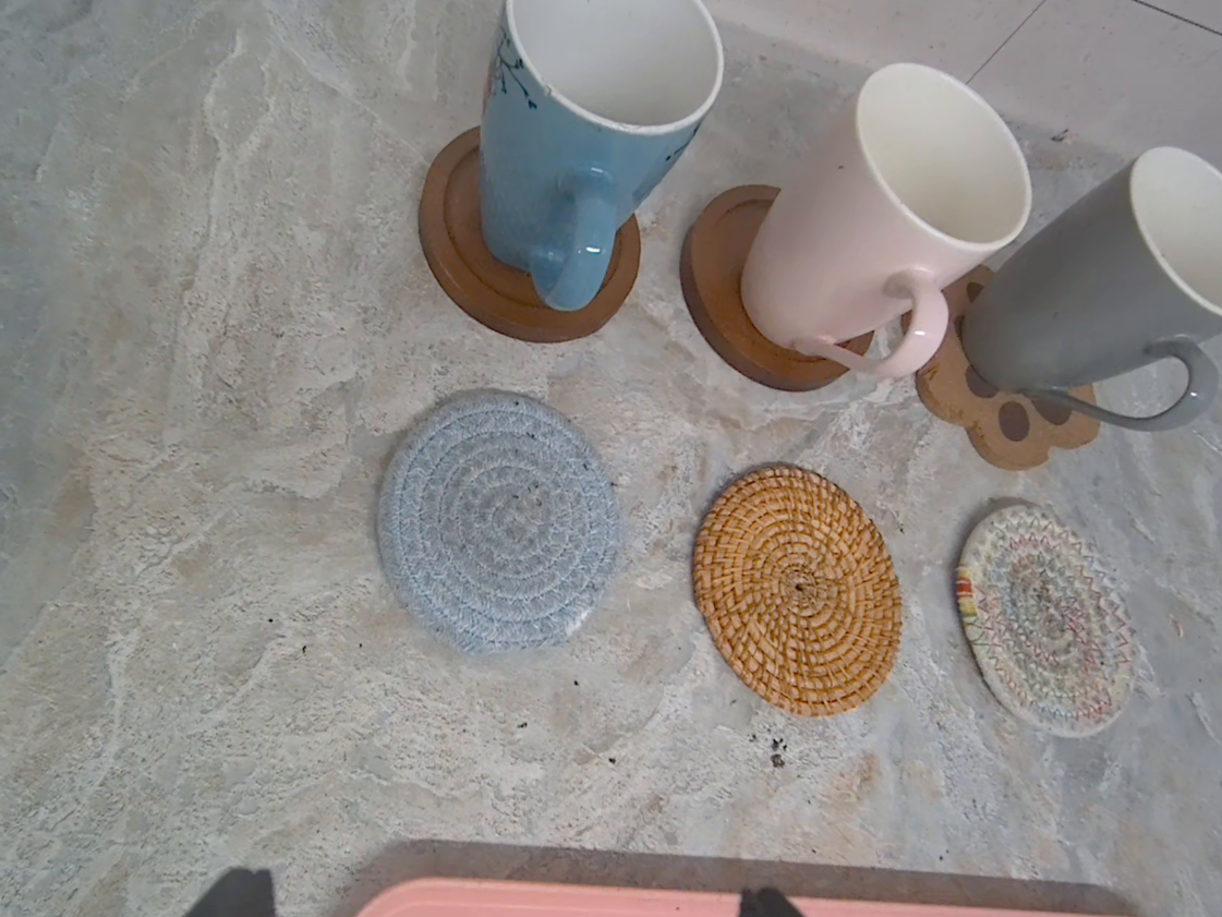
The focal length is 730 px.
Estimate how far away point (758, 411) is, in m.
0.369
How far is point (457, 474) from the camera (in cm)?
31.1
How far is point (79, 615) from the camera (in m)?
0.265
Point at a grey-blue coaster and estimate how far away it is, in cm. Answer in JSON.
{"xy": [498, 522], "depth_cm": 30.9}
